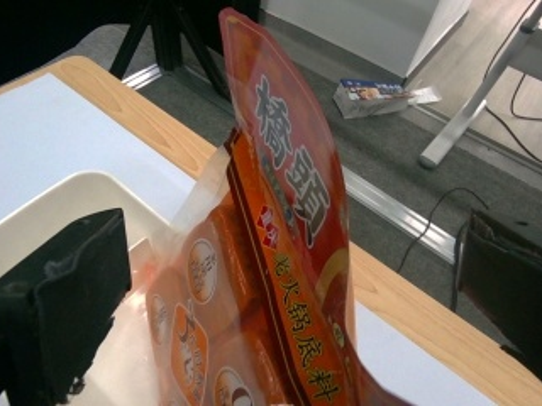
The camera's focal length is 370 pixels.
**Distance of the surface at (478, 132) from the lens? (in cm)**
149 centimetres

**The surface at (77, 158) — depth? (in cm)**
40 centimetres

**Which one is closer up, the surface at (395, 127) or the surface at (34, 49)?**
the surface at (34, 49)

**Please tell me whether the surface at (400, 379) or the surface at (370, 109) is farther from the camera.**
the surface at (370, 109)

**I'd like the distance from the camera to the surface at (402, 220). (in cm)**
122 centimetres

